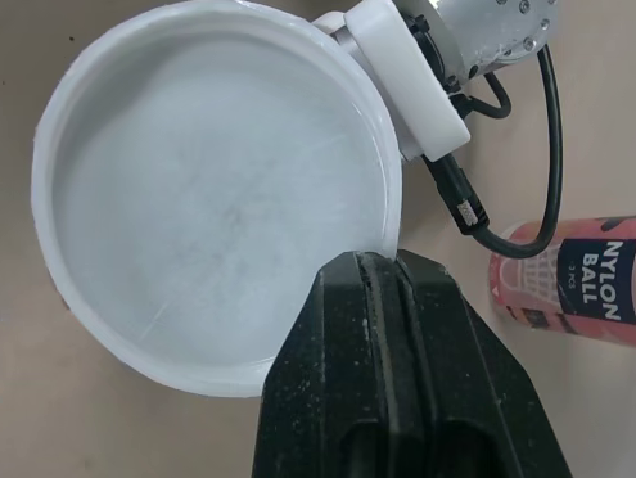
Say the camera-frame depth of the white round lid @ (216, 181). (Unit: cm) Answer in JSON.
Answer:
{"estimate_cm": 10.7}
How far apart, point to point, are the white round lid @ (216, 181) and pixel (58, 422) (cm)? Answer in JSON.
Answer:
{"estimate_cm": 15.4}
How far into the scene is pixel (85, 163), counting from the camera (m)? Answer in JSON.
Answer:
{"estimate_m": 0.098}
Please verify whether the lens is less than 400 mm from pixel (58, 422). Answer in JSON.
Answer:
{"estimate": true}
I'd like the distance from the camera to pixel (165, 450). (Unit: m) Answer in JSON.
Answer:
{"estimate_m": 0.221}
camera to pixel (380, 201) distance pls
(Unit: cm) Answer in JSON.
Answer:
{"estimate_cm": 10.1}
